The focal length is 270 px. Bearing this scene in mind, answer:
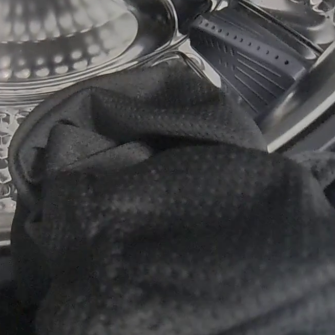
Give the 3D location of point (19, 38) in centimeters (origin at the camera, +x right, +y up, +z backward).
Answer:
(-15.3, 13.3, -22.9)

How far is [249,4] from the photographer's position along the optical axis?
0.27m

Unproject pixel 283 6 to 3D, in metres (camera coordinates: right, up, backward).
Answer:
(0.129, 0.166, -0.245)

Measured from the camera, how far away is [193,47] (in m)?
0.30

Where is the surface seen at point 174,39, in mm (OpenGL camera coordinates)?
(13, 161, -315)

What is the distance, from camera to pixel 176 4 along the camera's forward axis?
28.0 cm

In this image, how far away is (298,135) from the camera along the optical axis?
0.12m

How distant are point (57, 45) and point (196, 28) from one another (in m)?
0.16

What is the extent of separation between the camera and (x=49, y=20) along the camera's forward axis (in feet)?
0.76

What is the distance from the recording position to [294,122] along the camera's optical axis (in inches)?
4.78

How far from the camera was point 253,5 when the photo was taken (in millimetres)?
267

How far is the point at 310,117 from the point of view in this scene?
11.9 centimetres

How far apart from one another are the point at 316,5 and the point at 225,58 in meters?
0.11

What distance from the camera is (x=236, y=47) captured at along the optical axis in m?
0.23
